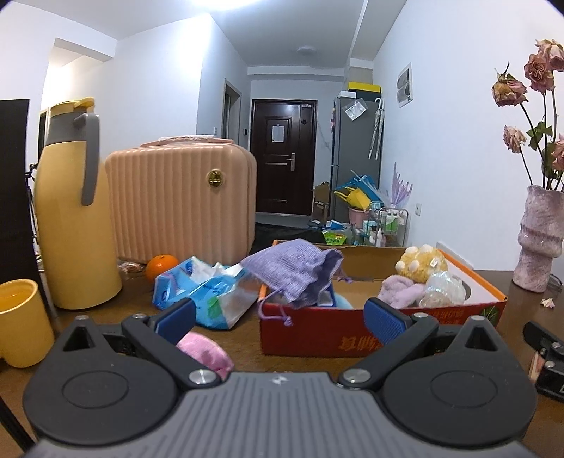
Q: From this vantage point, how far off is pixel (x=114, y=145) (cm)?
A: 256.9
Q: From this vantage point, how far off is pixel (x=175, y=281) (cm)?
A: 34.9
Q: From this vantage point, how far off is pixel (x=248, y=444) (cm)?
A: 3.8
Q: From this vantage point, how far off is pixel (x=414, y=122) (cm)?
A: 174.3
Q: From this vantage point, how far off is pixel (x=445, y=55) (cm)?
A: 106.9
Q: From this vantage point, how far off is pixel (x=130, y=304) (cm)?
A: 35.3
